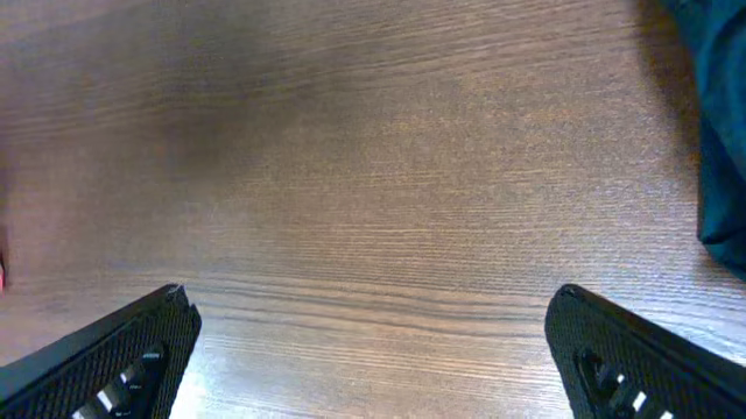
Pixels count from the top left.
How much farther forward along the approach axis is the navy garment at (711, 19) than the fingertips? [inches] That'd be 5.0 in.
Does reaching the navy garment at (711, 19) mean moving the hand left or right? Pretty sure it's right.
